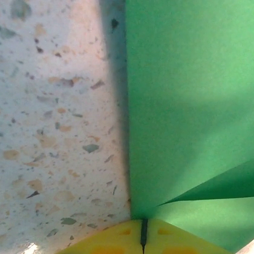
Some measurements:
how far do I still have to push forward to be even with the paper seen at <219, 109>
0.6 centimetres

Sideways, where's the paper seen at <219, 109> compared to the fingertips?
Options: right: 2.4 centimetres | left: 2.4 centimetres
right: 2.4 centimetres

